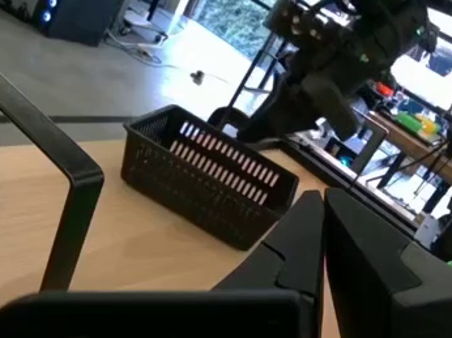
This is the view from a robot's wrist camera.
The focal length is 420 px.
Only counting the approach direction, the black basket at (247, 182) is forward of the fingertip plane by 0.361 m.
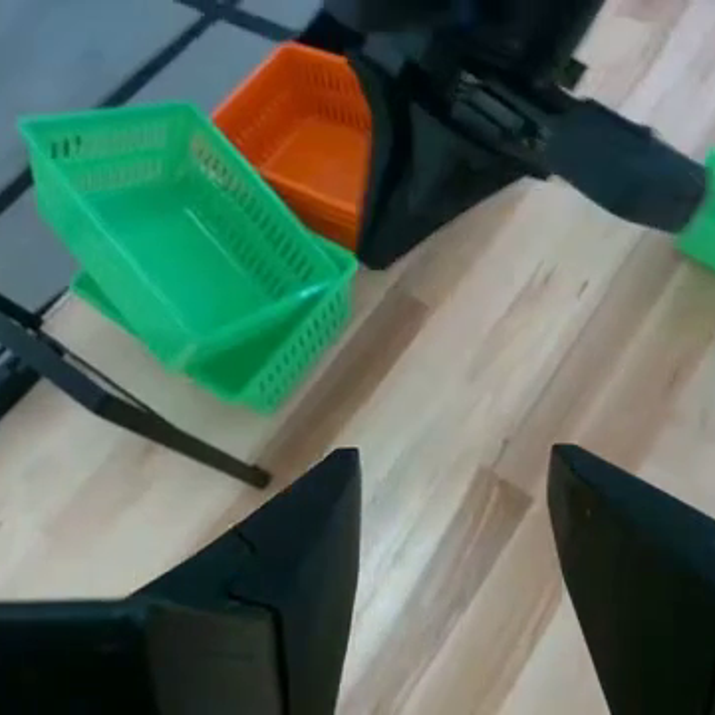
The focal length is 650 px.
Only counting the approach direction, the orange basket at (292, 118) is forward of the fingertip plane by 0.430 m.
